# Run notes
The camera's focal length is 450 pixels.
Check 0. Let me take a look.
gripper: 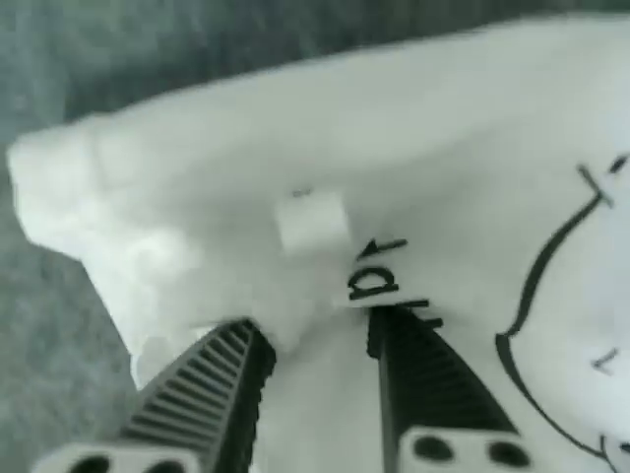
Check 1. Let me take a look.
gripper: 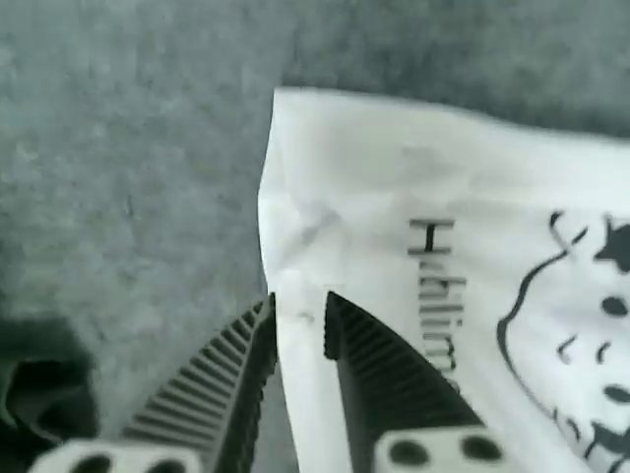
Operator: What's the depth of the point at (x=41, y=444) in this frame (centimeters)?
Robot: 18.4
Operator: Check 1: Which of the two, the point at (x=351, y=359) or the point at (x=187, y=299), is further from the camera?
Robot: point at (x=187, y=299)
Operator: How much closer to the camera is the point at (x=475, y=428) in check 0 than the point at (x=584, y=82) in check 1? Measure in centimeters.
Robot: 9.0
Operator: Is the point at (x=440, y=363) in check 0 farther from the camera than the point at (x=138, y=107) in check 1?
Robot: Nope
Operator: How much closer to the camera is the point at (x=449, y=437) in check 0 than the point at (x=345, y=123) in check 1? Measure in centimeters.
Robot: 8.9
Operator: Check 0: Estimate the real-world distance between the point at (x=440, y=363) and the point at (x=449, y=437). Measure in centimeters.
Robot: 3.3
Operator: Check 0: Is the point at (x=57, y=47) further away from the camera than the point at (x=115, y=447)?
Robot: Yep
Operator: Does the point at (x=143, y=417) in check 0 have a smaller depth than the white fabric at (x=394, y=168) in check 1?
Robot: Yep
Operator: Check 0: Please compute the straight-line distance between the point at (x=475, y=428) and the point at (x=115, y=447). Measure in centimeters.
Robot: 7.4
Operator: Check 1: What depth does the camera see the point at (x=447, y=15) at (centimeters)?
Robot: 17.8
